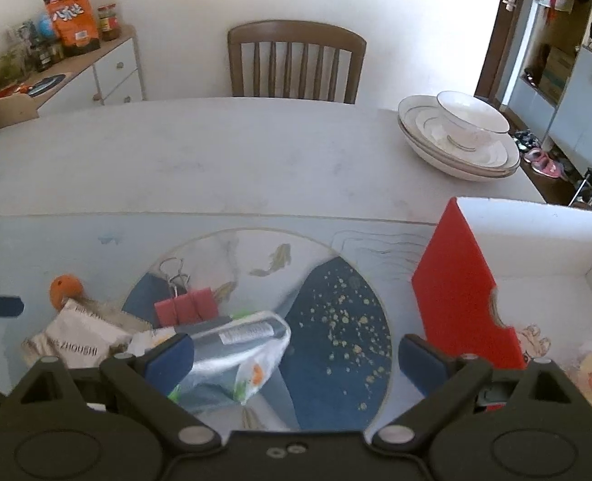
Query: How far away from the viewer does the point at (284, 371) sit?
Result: The point at (284, 371) sits about 26 centimeters away.
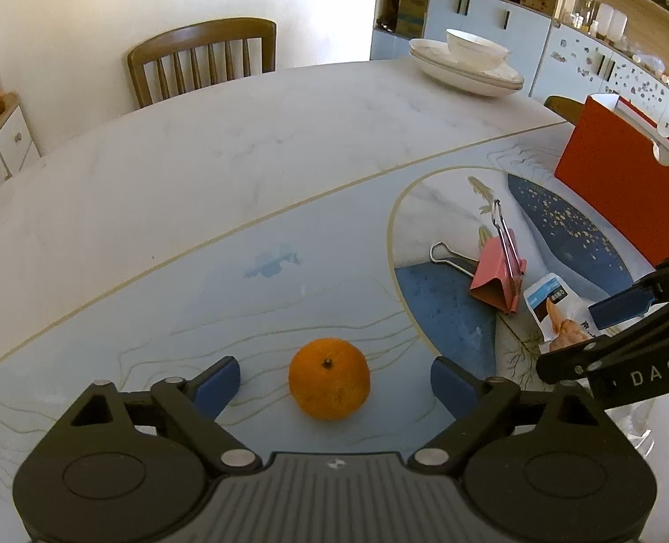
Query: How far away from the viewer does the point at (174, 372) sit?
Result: The point at (174, 372) sits about 15 centimeters away.
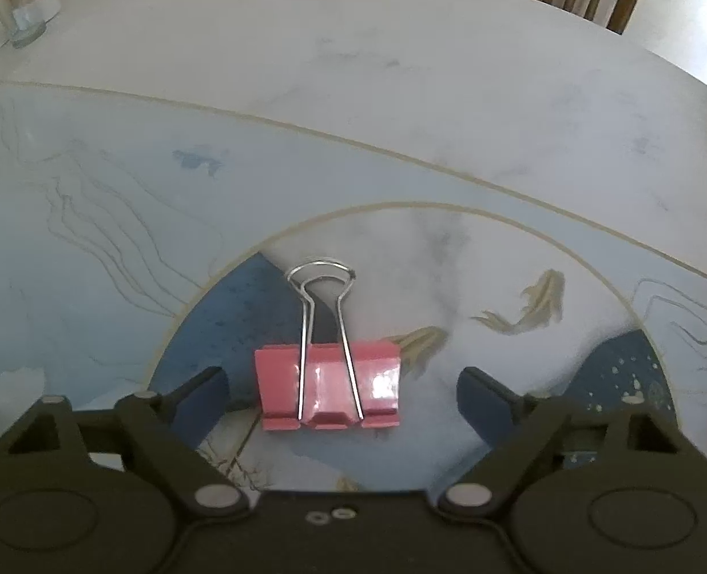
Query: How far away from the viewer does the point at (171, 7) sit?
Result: The point at (171, 7) sits about 32 centimeters away.
